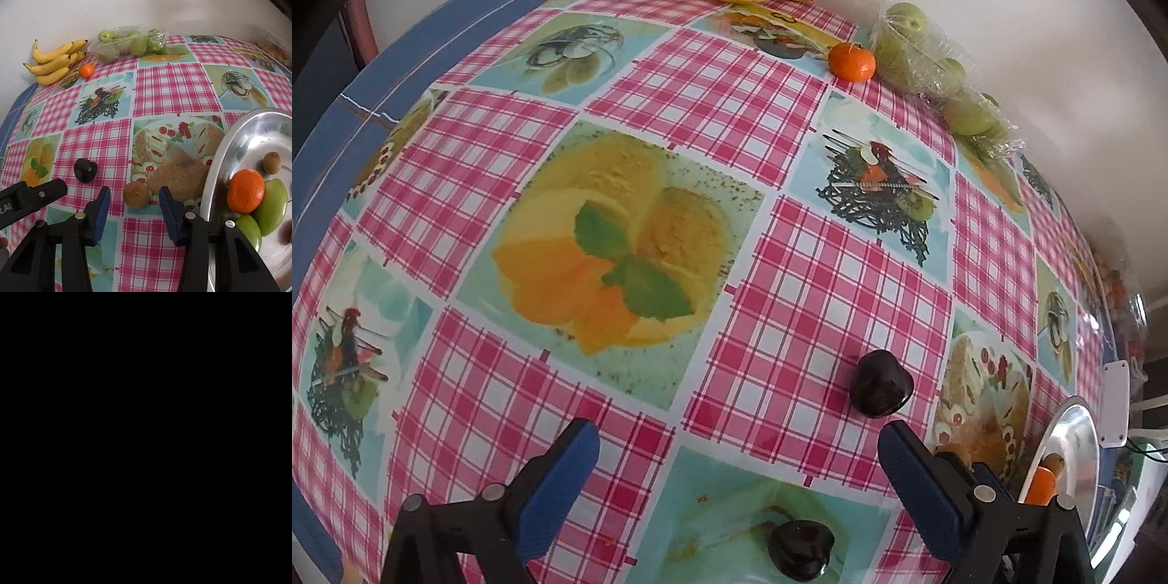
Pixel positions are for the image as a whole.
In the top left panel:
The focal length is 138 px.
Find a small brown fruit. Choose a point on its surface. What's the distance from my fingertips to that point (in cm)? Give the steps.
Where the fingertips would meet: at (134, 192), depth: about 12.9 cm
Small brown fruit: at (136, 194), depth: about 11.8 cm
Forward = object depth - fingertip depth = 11.8 - 12.9 = -1.1 cm
Right of the fingertips: about 0.1 cm
Down from the fingertips: about -0.1 cm
Total distance = sqrt(forward^2 + right^2 + down^2) = sqrt((-1.1)^2 + 0.1^2 + (-0.1)^2) = 1.1 cm
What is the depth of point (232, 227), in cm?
5.9
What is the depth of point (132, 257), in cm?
11.2
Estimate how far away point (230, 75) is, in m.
0.17
